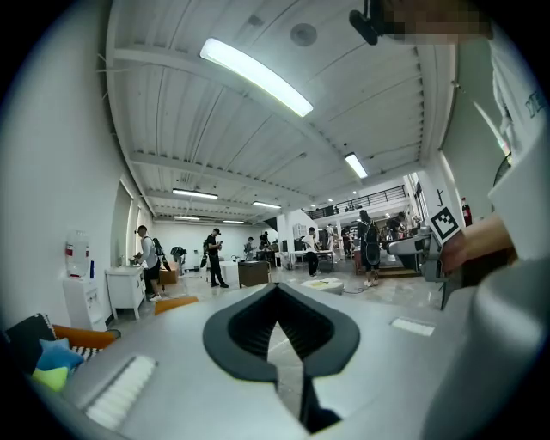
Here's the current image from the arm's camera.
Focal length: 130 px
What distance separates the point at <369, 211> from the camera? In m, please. 5.99 m.
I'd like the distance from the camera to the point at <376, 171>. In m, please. 2.99 m.
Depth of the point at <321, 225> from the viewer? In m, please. 5.82 m.
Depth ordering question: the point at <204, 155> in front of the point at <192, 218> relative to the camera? Yes.
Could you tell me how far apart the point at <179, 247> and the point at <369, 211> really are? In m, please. 9.24 m.
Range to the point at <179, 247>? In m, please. 4.65 m.
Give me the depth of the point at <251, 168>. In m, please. 2.84 m.
